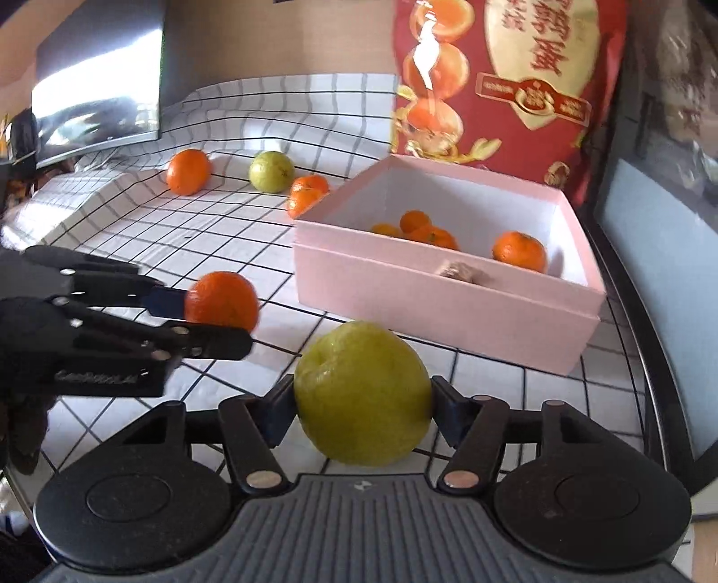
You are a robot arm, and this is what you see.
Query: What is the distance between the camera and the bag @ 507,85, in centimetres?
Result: About 26 cm.
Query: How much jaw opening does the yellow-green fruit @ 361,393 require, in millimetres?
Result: Roughly 46 mm.
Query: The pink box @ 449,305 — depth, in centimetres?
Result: Somewhere near 20 cm.
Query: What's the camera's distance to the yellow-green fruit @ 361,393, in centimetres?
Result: Roughly 9 cm.
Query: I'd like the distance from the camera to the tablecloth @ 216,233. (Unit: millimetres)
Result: That's 339 mm.
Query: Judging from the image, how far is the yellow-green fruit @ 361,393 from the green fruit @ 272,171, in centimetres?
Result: roughly 38 cm
